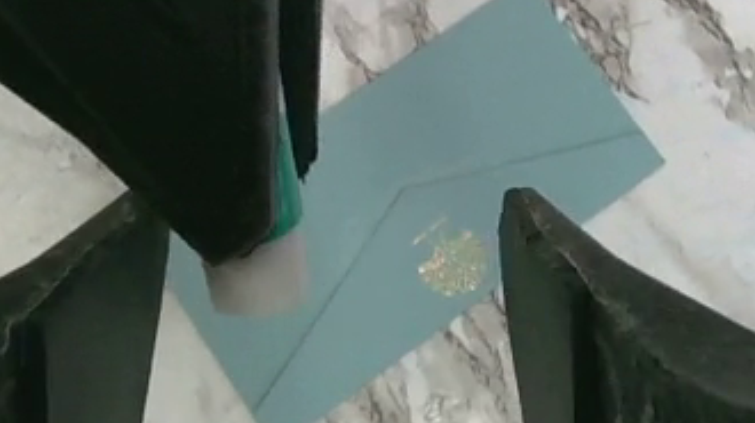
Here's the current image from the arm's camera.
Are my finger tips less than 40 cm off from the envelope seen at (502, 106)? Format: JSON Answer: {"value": true}
